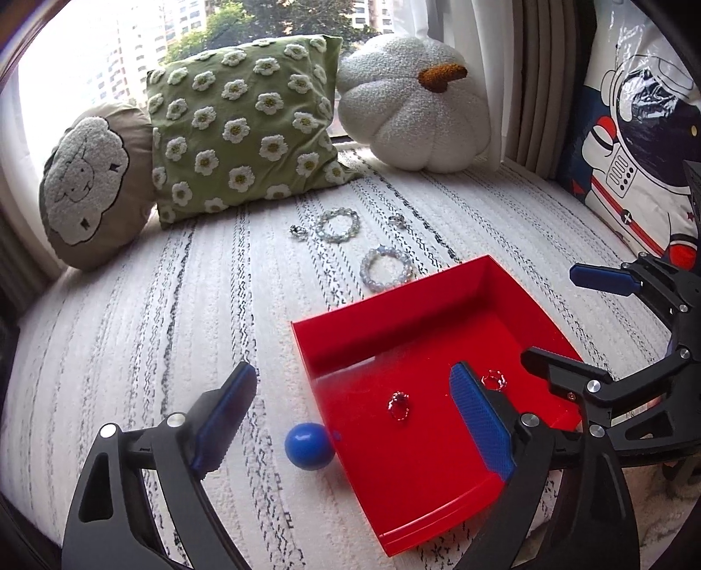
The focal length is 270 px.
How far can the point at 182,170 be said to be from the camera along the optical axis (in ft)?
1.224

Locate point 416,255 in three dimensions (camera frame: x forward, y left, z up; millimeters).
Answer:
(332, -85, 46)

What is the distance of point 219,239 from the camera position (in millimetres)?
387

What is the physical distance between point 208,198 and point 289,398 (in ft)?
1.217

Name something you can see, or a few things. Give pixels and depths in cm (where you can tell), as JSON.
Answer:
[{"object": "red tray", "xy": [394, 325], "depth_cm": 24.9}, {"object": "small ring", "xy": [399, 406]}]

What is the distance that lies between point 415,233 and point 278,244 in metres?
0.191

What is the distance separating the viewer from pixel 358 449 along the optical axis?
0.602 feet

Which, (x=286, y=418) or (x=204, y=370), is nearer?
(x=286, y=418)

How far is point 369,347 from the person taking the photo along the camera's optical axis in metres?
0.244

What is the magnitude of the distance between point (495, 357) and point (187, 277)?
15.42 inches

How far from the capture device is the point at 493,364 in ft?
0.727

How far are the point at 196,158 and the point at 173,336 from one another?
0.304 meters

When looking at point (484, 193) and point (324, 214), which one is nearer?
point (324, 214)

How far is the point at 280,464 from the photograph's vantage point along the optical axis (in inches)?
6.99

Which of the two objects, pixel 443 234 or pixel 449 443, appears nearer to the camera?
pixel 449 443

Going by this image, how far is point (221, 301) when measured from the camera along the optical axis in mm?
299

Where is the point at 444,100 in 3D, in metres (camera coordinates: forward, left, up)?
(0.385, -0.175, 0.353)

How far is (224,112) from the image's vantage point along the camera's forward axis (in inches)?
13.81
